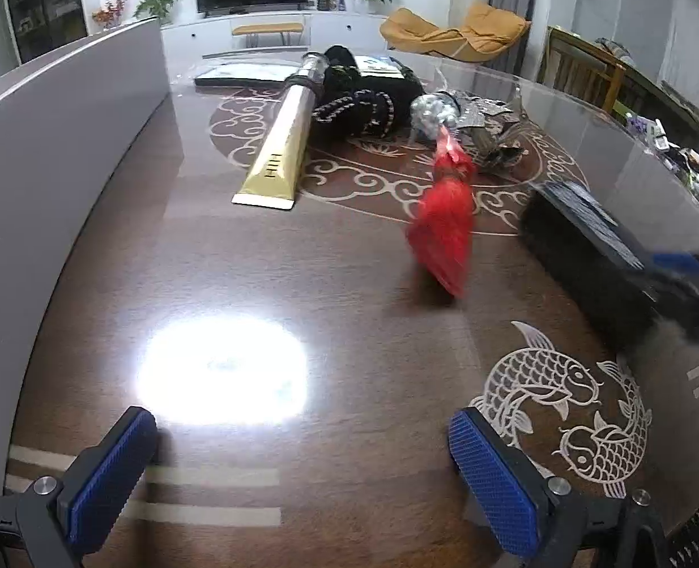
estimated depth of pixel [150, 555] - 73mm.
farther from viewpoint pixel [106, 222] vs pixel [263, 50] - Pixel [263, 50].
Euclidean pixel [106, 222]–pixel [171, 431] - 141mm.
